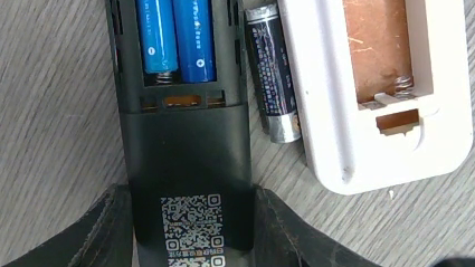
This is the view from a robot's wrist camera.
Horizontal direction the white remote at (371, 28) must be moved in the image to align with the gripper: left.
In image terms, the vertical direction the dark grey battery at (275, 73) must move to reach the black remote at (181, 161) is down.
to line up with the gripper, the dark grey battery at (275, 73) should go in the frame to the left.
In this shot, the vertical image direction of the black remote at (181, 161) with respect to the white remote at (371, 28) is down.
